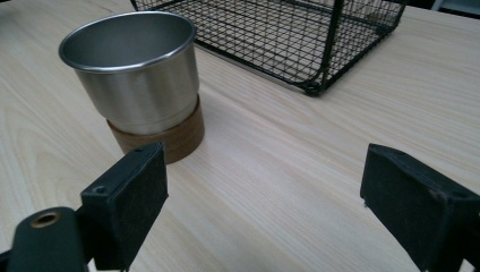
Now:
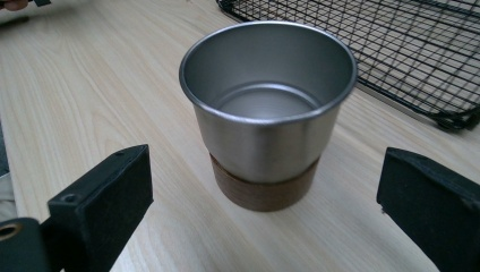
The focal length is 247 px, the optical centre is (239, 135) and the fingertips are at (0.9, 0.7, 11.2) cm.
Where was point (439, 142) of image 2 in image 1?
[304, 103]
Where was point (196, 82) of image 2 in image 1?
[81, 60]
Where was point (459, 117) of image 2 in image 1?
[312, 82]
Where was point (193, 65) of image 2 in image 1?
[75, 46]
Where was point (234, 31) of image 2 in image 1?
[110, 22]
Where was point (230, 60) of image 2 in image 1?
[113, 46]
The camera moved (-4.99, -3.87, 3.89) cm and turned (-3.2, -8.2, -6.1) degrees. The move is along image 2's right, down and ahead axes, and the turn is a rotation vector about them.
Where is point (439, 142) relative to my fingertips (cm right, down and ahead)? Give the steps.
Match in image 1: (304, 103)
Lens distortion: small
Corrected for the turn = (304, 103) rotated by (3.2, 8.2, 6.1) degrees = (348, 96)
Shift in x = 348 - 439 = -91 px
Pixels from centre = 348 - 239 = 109 px
Depth = (focal length * move right - pixels from centre * move ahead) / shift = (247 * (-4.99) - 109 * 3.89) / (-91) = (-1232.53 - 424.01) / (-91) = -1656.54 / (-91) = 18.2 cm
Right of the camera = (x - centre x) * depth / focal length = (439 - 239) * 18.2 / 247 = 14.7 cm
Down from the camera = (y - centre y) * depth / focal length = (142 - 135) * 18.2 / 247 = 0.5 cm
From the fingertips = (right, down, depth) - fingertips = (14.7, 0.5, 18.2) - (0.9, 0.7, 11.2) = (13.8, -0.2, 7.0) cm
Between the fingers? no
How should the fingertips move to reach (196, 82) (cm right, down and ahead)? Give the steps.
Match in image 1: (81, 60)
Lens distortion: small
Corrected for the turn = (81, 60) rotated by (3.2, 8.2, 6.1) degrees = (133, 37)
Shift in x = 133 - 196 = -63 px
Pixels from centre = 133 - 239 = -106 px
Depth = (focal length * move right - pixels from centre * move ahead) / shift = (247 * (-4.99) - (-106) * 3.89) / (-63) = (-1232.53 - (-412.34)) / (-63) = -820.19 / (-63) = 13.0 cm
Right of the camera = (x - centre x) * depth / focal length = (196 - 239) * 13.0 / 247 = -2.3 cm
Down from the camera = (y - centre y) * depth / focal length = (82 - 135) * 13.0 / 247 = -2.8 cm
From the fingertips = (right, down, depth) - fingertips = (-2.3, -2.8, 13.0) - (0.9, 0.7, 11.2) = (-3.2, -3.5, 1.8) cm
Between the fingers? no
